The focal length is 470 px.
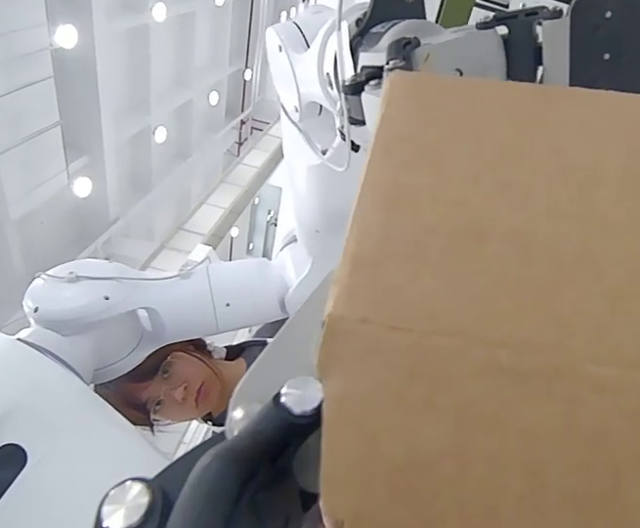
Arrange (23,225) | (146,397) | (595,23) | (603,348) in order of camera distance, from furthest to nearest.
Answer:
(23,225) > (146,397) > (595,23) > (603,348)

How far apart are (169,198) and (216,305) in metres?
5.576

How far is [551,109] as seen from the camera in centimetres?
9.9

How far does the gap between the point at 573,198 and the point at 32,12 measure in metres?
5.015

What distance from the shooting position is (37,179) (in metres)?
4.455

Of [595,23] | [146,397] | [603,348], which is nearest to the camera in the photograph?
[603,348]

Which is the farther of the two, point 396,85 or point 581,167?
point 396,85

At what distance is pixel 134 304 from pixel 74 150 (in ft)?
16.033

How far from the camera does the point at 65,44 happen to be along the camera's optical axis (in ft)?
14.094

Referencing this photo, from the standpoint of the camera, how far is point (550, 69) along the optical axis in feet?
0.690

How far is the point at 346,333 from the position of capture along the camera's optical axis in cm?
6.6

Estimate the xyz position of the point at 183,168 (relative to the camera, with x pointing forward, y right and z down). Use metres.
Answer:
(5.916, -1.673, -1.200)

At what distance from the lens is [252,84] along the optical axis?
6613mm

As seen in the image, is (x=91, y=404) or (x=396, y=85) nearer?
(x=396, y=85)

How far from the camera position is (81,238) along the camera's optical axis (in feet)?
16.328

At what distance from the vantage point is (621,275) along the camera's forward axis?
69 mm

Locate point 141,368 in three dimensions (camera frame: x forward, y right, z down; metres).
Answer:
(0.829, -0.303, 0.173)

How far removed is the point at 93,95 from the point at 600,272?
5.126 meters

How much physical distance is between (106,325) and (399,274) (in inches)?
20.37

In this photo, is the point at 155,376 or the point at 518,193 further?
the point at 155,376

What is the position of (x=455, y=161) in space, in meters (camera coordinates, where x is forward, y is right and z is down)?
(0.090, 0.027, -0.021)

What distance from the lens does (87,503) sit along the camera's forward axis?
36.9 centimetres

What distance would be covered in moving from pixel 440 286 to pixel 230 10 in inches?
257.84
